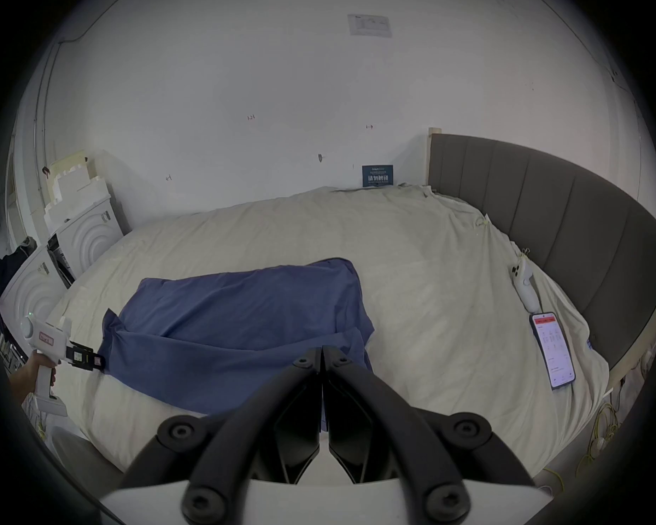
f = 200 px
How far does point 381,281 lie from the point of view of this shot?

~39.4 centimetres

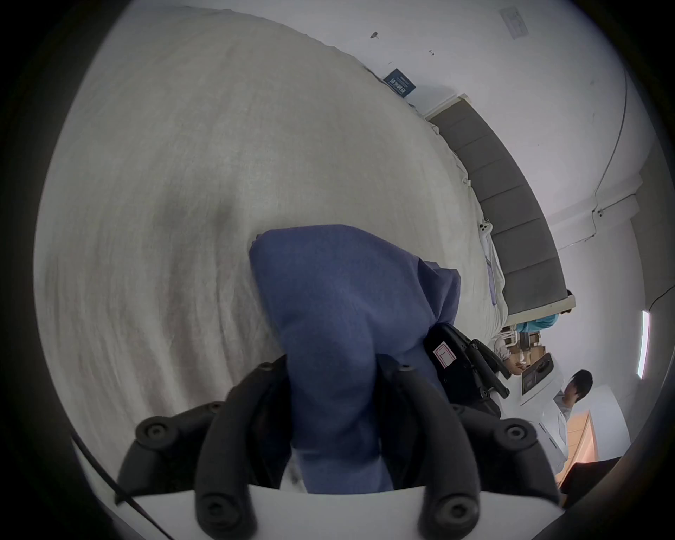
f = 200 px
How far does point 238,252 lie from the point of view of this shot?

~10.3 centimetres

